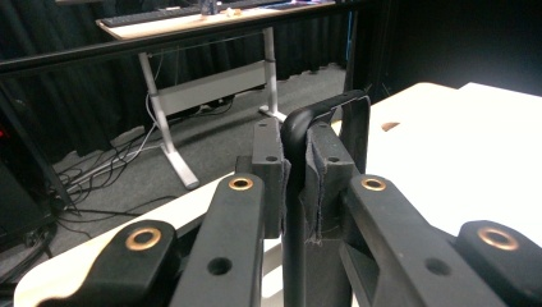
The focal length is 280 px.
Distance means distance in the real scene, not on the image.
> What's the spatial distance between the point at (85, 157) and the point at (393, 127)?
Somewhere around 183.9 centimeters.
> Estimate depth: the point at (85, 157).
The point at (85, 157) sits about 171.2 centimeters away.
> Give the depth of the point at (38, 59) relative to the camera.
The camera is 69.7 centimeters from the point at (38, 59).
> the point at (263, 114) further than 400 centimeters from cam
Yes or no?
No
